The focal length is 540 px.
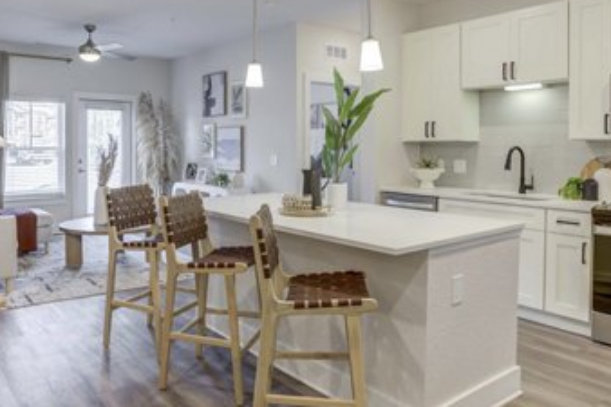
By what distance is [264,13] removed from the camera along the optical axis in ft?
17.9

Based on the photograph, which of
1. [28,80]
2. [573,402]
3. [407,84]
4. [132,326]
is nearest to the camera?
[573,402]

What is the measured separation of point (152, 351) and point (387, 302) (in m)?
1.63

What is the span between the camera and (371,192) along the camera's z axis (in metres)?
5.11

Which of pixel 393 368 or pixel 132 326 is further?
pixel 132 326

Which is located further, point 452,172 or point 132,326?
point 452,172

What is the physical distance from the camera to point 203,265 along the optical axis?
2.74 m

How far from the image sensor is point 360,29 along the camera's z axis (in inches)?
246

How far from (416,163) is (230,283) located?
311cm

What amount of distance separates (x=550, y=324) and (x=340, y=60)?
3.65 meters

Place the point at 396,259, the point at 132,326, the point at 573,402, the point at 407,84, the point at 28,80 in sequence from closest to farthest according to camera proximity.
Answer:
the point at 396,259, the point at 573,402, the point at 132,326, the point at 407,84, the point at 28,80

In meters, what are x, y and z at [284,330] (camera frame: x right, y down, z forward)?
(-0.13, 0.72, 3.16)

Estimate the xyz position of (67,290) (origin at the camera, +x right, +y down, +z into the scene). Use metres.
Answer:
(-2.08, 0.76, 4.56)

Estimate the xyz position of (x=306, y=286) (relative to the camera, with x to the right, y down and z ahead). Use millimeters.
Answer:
(-6, 359, 2403)

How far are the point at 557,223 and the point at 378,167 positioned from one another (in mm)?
1596

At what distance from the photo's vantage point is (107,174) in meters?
5.56

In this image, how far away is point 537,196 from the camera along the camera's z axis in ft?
14.6

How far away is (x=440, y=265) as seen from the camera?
8.01 feet

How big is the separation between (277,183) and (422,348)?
406cm

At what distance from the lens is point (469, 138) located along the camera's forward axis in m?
4.89

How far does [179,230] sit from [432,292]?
1.32 m

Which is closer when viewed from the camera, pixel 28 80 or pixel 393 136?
pixel 393 136

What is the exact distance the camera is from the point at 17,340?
3424 millimetres
